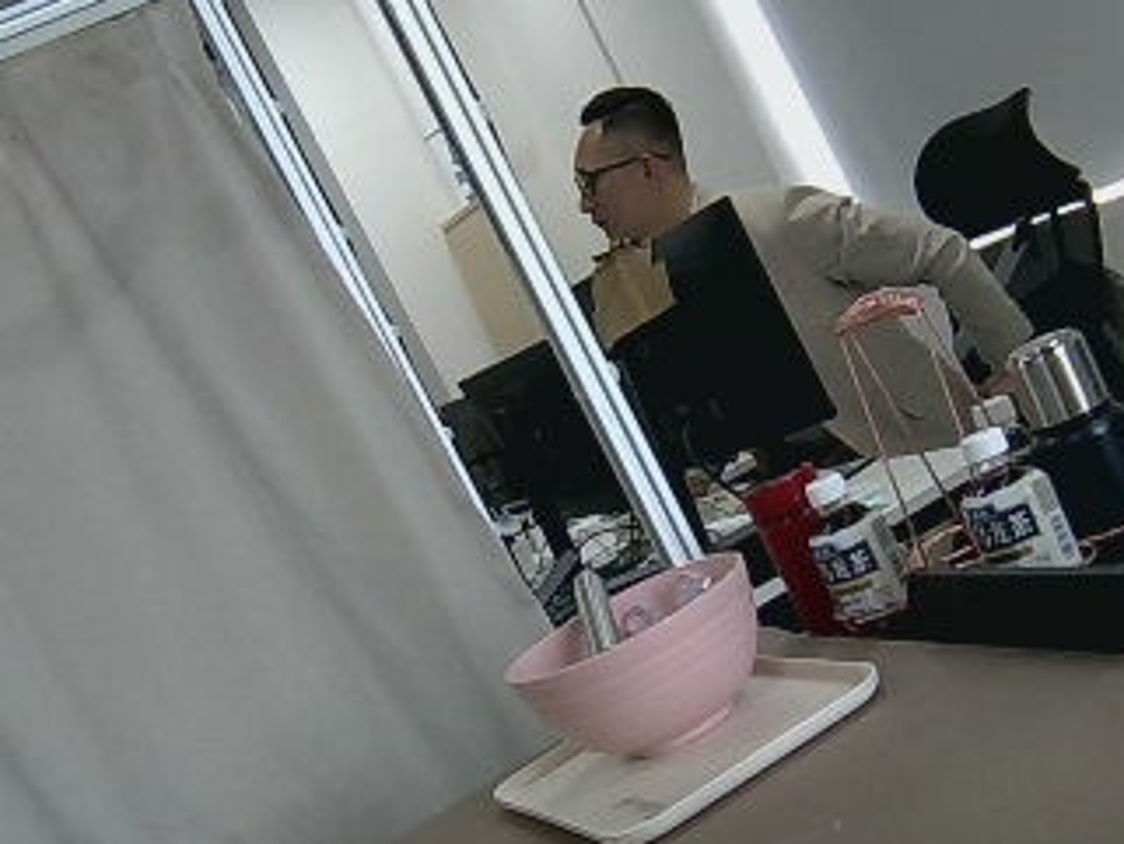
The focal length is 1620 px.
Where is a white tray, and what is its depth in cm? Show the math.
Location: (618, 800)
Endpoints: (546, 818), (877, 675)
Size in pixels = sqrt((877 - 546)^2 + (818 - 675)^2) = 361 px
Real size ≈ 26.1 cm
Depth = focal length * real size / size in pixels = 1620 * 26.1 / 361 = 117.1 cm
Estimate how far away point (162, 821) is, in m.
1.817
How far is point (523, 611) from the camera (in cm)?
196.7
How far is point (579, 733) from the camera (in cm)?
116.8
